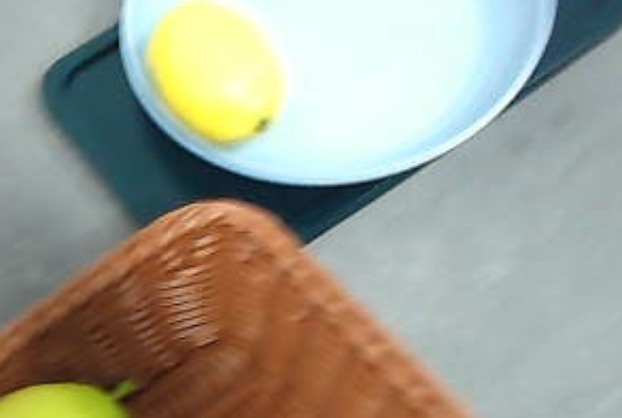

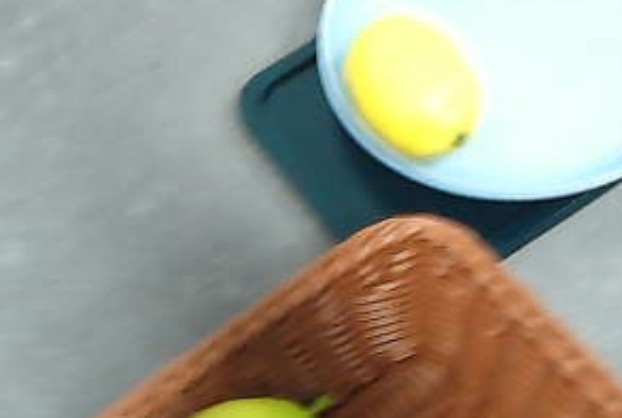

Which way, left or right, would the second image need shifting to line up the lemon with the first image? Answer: left
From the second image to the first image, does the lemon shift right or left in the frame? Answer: left
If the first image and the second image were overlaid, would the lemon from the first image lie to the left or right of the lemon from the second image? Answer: left
